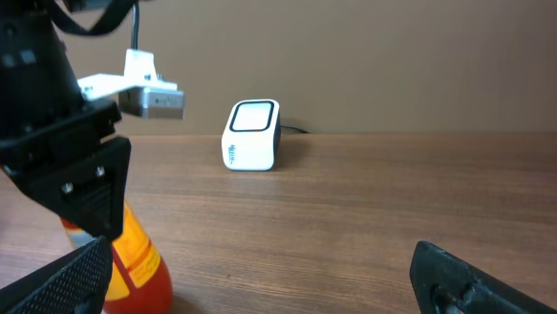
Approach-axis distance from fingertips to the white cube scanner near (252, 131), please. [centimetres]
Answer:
40.4 cm
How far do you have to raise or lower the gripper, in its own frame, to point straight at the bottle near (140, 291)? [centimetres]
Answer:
Down 14.0 cm
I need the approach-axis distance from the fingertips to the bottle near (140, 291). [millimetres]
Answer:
102 mm
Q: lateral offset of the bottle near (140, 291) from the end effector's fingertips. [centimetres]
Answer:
Left 9.7 cm
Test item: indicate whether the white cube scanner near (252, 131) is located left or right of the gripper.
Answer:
Left
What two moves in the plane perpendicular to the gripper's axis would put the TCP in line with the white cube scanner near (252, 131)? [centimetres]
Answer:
Left 1.8 cm and down 12.8 cm
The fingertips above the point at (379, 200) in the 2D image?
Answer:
No
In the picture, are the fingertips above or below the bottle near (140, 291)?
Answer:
Above
